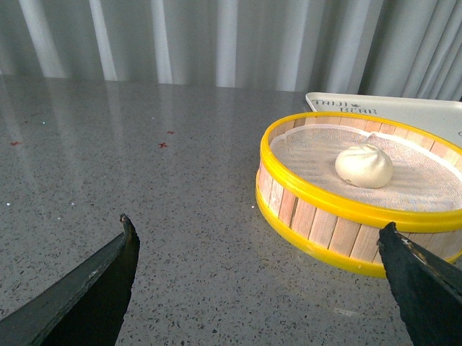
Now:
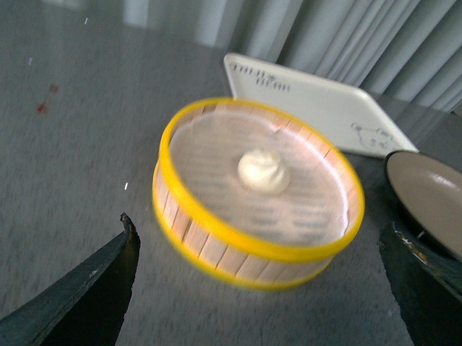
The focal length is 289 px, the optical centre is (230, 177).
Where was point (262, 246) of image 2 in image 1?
[374, 212]
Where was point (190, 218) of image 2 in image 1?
[295, 198]
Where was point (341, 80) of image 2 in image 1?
[436, 97]
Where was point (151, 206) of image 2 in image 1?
[257, 206]
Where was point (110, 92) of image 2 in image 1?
[211, 130]
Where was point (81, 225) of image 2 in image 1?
[199, 219]
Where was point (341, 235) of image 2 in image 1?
out of view
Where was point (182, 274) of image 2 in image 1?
[293, 258]
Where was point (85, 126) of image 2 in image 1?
[195, 153]
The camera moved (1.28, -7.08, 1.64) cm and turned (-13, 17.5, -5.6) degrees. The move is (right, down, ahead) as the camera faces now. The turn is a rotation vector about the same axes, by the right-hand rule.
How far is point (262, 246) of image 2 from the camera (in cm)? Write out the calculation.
Same point in image 1: (374, 212)
Lens distortion: small
With the camera's turn undone = (374, 212) rotated by (13, -17.5, 5.6) degrees = (275, 154)
Shift in y = 154 - 246 = -92 px
Pixels from centre = 154 - 177 = -23 px
Depth = (focal length × move down - pixels from centre × move ahead) / shift = (289 × (-7.08) - (-23) × 1.64) / (-92) = (-2046.12 - (-37.72)) / (-92) = -2008.4 / (-92) = 21.8 cm
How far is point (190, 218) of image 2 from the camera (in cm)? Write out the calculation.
Same point in image 1: (295, 198)
Lens distortion: small
With the camera's turn undone = (295, 198) rotated by (13, -17.5, 5.6) degrees = (206, 134)
Shift in y = 134 - 218 = -84 px
Pixels from centre = 134 - 177 = -43 px
Depth = (focal length × move down - pixels from centre × move ahead) / shift = (289 × (-7.08) - (-43) × 1.64) / (-84) = (-2046.12 - (-70.52)) / (-84) = -1975.6 / (-84) = 23.5 cm
